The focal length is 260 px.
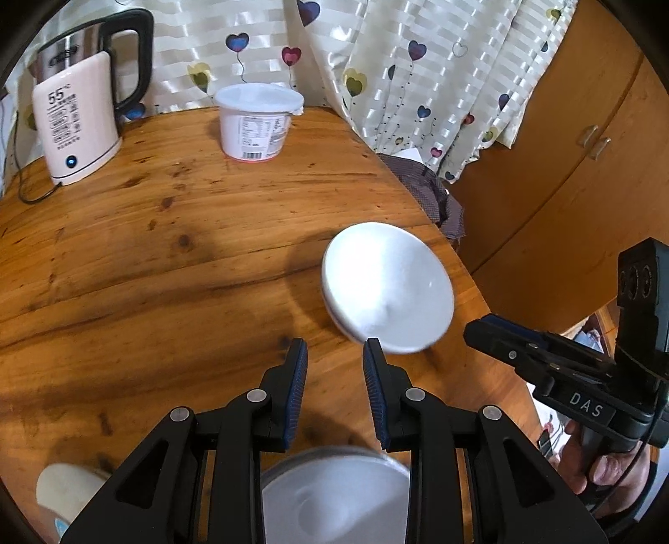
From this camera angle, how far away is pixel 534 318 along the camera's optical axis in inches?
29.09

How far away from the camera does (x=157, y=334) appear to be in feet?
0.563

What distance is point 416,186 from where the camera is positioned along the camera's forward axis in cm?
66.6

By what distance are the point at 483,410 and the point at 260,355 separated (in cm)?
16.6

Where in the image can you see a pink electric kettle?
[75,121]

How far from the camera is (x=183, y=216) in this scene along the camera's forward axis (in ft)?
0.776

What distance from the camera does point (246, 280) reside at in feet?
0.728

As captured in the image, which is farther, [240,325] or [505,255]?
[505,255]

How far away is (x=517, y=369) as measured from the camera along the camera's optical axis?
0.393 feet

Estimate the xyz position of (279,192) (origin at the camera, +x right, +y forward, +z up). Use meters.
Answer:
(-0.064, 0.293, 0.106)

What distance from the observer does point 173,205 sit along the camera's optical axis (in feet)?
0.787

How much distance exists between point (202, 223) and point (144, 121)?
0.330 m

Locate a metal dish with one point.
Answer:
(334, 493)

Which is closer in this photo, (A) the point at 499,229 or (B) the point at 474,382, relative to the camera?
(B) the point at 474,382

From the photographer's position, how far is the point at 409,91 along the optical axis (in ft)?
1.925

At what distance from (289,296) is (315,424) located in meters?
0.112

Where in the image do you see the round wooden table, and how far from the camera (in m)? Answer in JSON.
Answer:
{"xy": [167, 259], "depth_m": 0.207}

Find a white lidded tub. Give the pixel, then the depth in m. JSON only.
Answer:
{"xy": [257, 121], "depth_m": 0.254}

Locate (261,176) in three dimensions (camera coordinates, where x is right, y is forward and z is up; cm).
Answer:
(-9.0, 30.1, 13.3)

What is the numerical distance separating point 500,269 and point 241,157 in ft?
3.079

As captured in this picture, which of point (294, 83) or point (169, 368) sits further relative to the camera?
point (294, 83)
